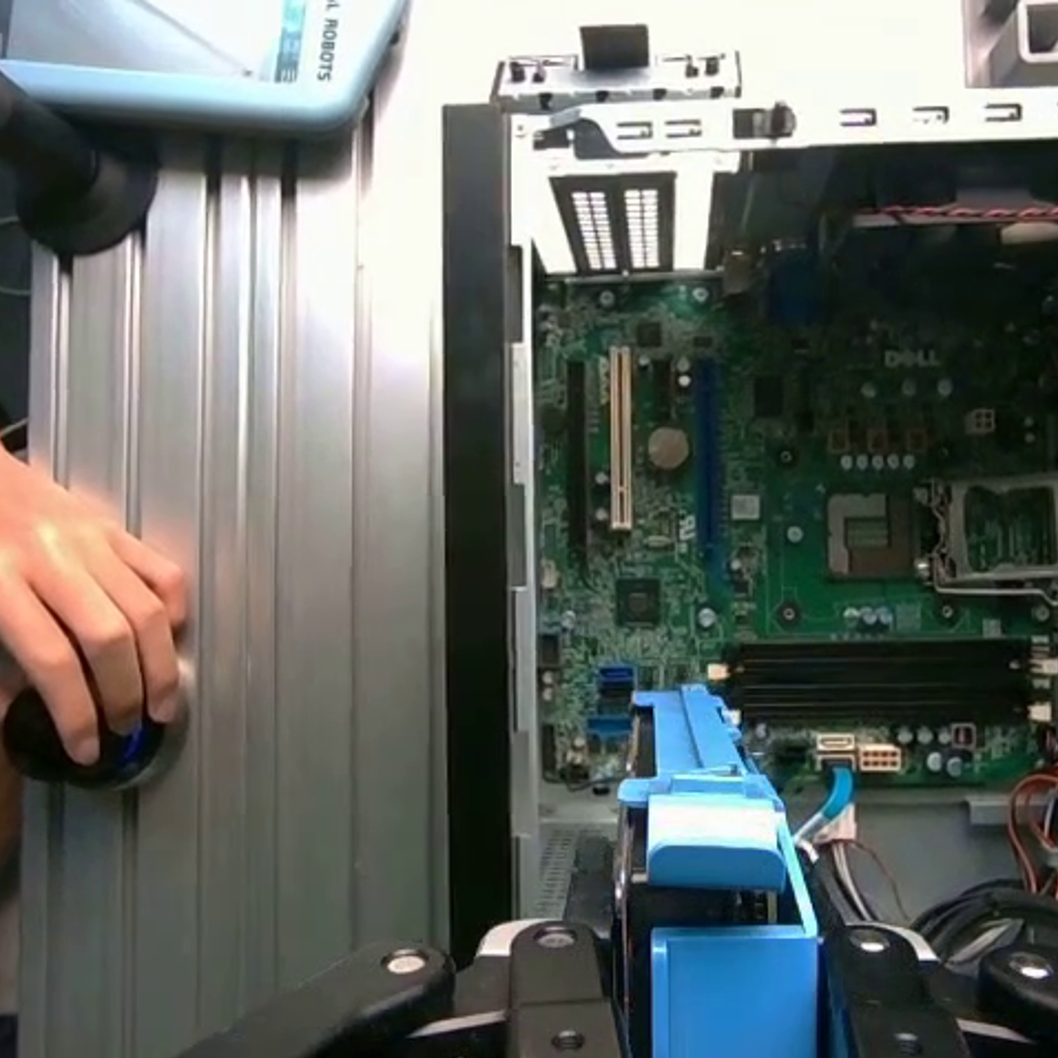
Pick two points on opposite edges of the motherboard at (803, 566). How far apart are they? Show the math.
Physical span ≈ 21.1 cm
Opposite edges: (799, 773), (808, 328)
Span in the image = sqrt((808 - 799)^2 + (773 - 328)^2) = 445 px
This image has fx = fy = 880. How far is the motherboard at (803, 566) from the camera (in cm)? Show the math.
Depth = focal length * physical span / span in the image = 880 * 21.1 / 445 = 41.7 cm
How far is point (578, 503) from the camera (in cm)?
41.7
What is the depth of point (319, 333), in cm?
44.8
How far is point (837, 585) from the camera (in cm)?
41.5
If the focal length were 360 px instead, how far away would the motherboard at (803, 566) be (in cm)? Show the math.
Depth = focal length * physical span / span in the image = 360 * 21.1 / 445 = 17.1 cm
